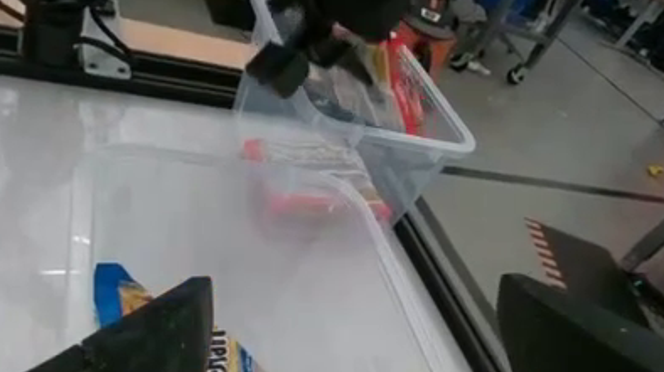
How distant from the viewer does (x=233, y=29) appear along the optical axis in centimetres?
275.8

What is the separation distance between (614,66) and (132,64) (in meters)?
5.865

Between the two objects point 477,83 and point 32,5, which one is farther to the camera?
point 477,83

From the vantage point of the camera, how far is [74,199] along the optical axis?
457 millimetres

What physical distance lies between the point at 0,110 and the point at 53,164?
8.3 cm

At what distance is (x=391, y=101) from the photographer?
54.2cm

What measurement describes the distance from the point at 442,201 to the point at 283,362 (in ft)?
6.658

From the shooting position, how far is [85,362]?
6.6cm

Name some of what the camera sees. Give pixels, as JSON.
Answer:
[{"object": "bin", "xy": [332, 165]}]

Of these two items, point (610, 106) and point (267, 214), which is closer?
point (267, 214)

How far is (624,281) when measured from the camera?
2.509 metres

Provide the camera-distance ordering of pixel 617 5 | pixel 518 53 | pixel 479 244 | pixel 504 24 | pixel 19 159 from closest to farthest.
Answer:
pixel 19 159 < pixel 479 244 < pixel 504 24 < pixel 518 53 < pixel 617 5

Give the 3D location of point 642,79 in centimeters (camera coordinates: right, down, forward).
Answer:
(305.7, -104.3, 555.1)

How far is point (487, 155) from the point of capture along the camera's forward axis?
2925 millimetres

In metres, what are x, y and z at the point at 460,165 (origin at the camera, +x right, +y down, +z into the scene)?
(0.626, -0.097, 2.714)

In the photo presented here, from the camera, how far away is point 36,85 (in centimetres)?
54.6

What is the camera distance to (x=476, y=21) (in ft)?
12.121

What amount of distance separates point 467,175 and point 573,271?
63.4 centimetres
